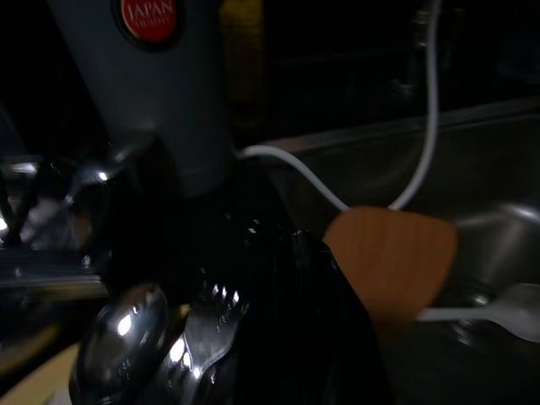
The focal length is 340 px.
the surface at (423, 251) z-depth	20.3 centimeters.
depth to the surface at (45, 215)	22.4 centimeters.
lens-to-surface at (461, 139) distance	48.2 centimeters.
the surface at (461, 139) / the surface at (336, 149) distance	19.9 centimeters.
